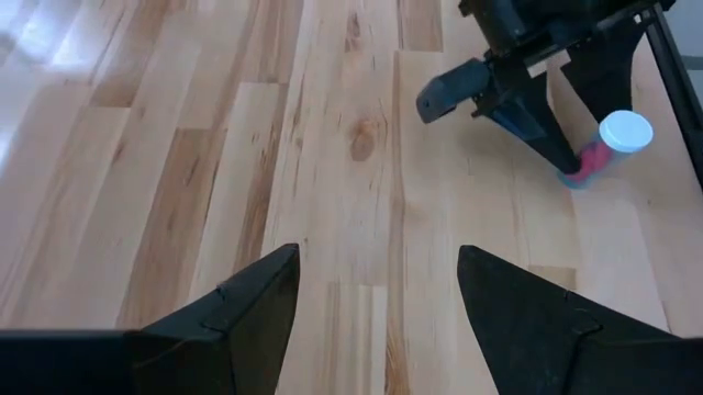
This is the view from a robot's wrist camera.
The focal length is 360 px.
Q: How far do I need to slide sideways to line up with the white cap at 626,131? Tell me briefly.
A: 150 millimeters to the right, roughly.
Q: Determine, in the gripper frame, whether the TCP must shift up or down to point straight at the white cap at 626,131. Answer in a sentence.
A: Move the gripper up.
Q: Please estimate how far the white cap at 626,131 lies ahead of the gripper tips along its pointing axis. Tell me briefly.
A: About 113 millimeters, forward only.
